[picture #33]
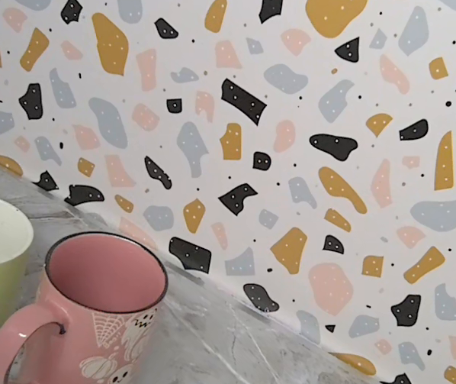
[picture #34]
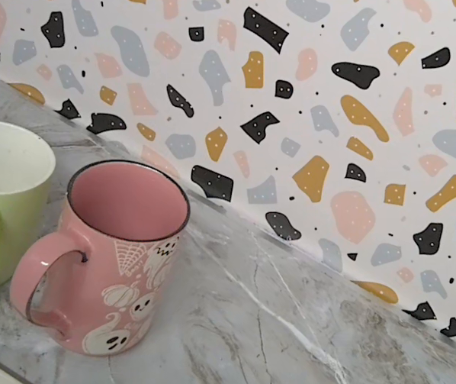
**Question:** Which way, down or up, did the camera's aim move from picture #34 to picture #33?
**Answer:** Up.

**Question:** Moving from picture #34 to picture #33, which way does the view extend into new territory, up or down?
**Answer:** Up.

